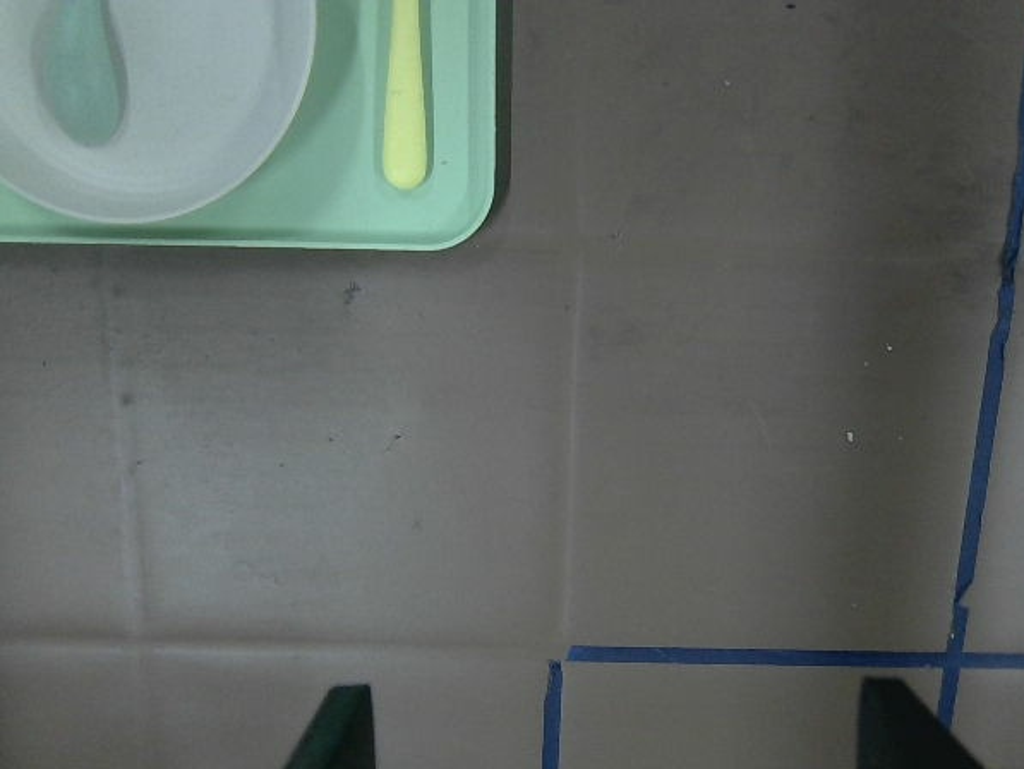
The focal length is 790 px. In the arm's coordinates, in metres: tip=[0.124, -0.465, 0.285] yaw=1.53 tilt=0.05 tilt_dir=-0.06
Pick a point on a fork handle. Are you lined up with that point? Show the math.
Fork handle: pixel (407, 86)
Spot straight below the gripper: (576, 444)
Offset right in the picture ≈ -0.083 m
Offset up in the picture ≈ 0.189 m
Picture right, in the arm's axes = (cos(yaw), sin(yaw)) = (cos(1.53), sin(1.53)) = (0.041, 0.999)
Picture up, in the arm's axes = (-sin(yaw), cos(yaw)) = (-0.999, 0.041)
Move = offset right · picture right + offset up · picture up = -0.083 · (0.041, 0.999) + 0.189 · (-0.999, 0.041) = (-0.192, -0.075) m
New position = tip + move = (0.124, -0.465) + (-0.192, -0.075) = (-0.068, -0.540) m
Distance to move = √((-0.192)² + (-0.075)²) = 0.206 m
Lined up (within 0.02 m)? 0.206 ≥ 0.02, so no
